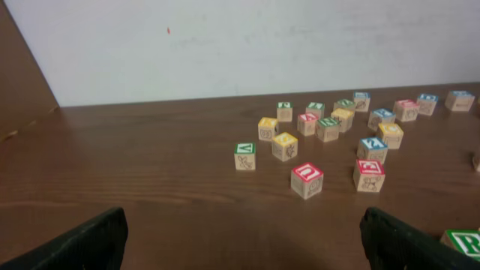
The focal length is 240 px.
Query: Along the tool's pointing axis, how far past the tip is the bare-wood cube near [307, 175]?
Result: 184 mm
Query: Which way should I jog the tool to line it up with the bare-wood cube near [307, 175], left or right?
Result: right
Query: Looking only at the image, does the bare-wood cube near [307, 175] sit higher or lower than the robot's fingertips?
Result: higher
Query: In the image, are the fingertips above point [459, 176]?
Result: no
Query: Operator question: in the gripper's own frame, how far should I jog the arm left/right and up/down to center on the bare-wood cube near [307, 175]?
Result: right 84 mm / down 109 mm
